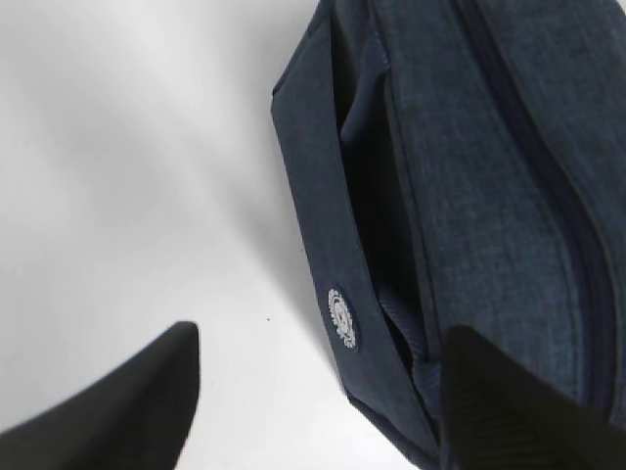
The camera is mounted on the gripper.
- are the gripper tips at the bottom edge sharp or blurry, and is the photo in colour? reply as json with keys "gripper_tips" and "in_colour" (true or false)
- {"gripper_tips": "blurry", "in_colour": true}
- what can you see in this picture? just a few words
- dark blue fabric item, white surface, dark gripper fingers
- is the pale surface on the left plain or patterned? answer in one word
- plain
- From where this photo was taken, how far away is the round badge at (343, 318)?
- 217 mm.
